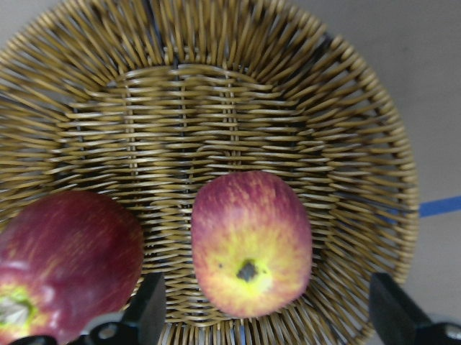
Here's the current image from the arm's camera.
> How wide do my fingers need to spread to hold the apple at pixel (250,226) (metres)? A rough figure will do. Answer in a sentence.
It's about 0.06 m across.
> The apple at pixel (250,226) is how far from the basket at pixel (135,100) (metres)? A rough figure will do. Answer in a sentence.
The distance is about 0.10 m.
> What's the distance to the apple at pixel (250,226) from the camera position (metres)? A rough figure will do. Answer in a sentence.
That's 0.15 m.
